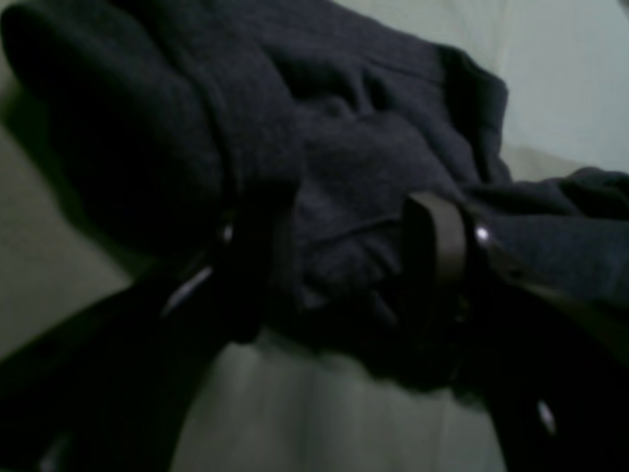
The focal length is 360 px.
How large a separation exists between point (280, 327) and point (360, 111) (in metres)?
0.11

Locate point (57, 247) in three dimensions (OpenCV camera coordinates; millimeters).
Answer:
(-80, 4, 116)

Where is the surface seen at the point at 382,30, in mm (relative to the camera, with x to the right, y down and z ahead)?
(37, -111, 191)

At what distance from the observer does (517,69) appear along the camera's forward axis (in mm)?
253

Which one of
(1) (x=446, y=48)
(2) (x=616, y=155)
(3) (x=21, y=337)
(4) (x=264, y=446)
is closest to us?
(3) (x=21, y=337)

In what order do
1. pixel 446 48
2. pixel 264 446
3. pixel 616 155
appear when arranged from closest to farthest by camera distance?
1. pixel 264 446
2. pixel 446 48
3. pixel 616 155

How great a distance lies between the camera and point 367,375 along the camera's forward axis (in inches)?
6.58

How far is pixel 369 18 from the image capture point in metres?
0.19

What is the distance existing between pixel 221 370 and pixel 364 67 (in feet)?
0.51

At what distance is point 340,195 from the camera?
12.8 cm

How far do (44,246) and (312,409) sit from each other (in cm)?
11.5

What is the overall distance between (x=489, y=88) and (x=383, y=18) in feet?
0.25

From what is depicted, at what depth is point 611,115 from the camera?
32.2 cm

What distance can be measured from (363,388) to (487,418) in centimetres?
9.3

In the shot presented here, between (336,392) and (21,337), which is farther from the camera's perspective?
(336,392)

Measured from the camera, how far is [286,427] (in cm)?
14.7

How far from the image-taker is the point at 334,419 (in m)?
0.16

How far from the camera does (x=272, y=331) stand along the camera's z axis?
0.14m

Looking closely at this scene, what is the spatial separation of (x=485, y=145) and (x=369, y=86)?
0.09 meters

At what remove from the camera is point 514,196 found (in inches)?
7.05

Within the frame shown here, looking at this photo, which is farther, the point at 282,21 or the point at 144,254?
the point at 282,21

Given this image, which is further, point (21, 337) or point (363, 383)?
point (363, 383)

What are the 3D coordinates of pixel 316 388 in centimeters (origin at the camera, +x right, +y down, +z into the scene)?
(0.1, 6.7, 15.5)
